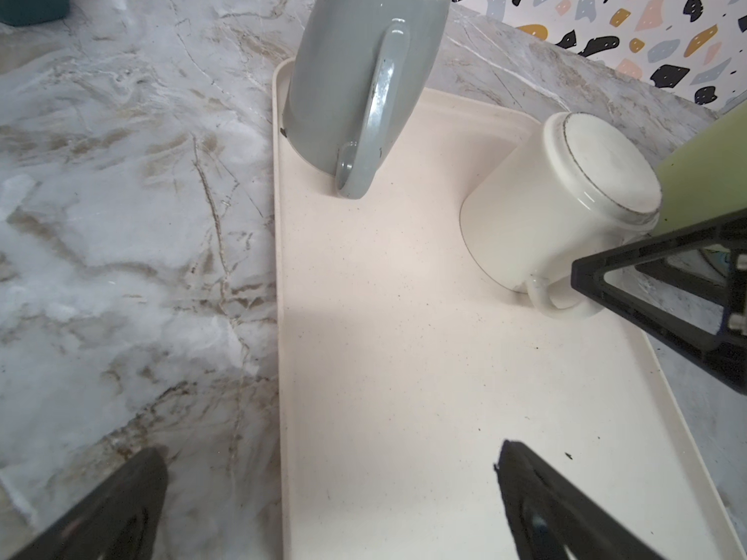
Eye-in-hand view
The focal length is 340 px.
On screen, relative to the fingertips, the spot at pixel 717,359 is higher.
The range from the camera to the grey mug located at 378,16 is 6 in.
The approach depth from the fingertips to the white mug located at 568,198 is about 5 in.
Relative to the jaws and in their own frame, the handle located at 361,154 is 1 in right, 2 in up and 5 in forward.
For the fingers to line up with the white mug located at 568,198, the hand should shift 5 in right.
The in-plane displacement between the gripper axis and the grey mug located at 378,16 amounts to 1 in right and 5 in up.
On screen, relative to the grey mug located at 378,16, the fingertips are lower.
